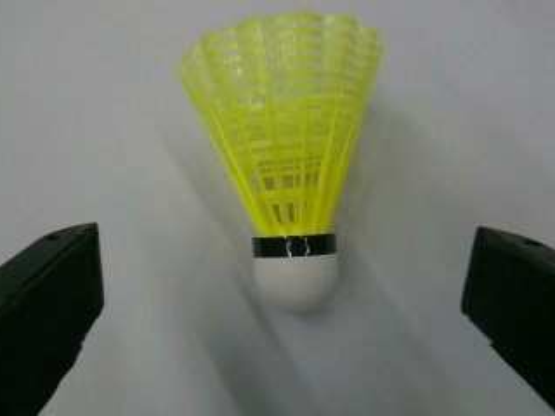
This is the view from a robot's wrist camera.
Q1. How far away does pixel (6, 203) sit from the point where this was shot? Measure in cm.
A1. 14.7 cm

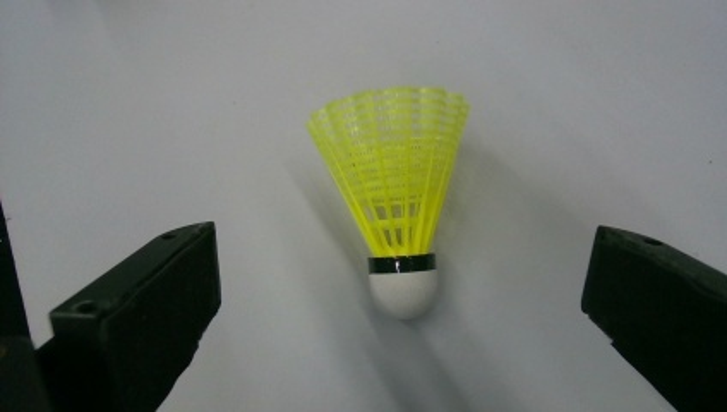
Q2. How far away does pixel (527, 186) sit from the point where this was shot? Measure in cm.
A2. 16.8 cm

